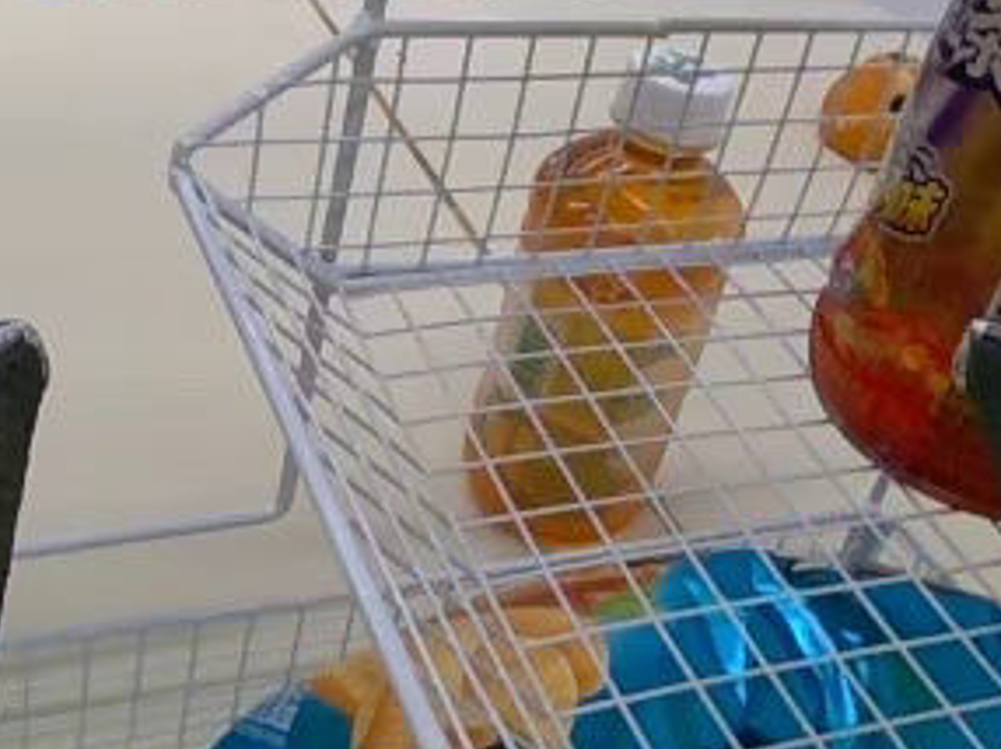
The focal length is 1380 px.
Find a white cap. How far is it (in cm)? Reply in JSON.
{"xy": [670, 99], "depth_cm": 36.2}
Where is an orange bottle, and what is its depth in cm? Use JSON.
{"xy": [593, 372], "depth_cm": 38.4}
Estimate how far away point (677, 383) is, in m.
0.390
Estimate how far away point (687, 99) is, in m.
0.360
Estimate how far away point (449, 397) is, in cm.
46.4
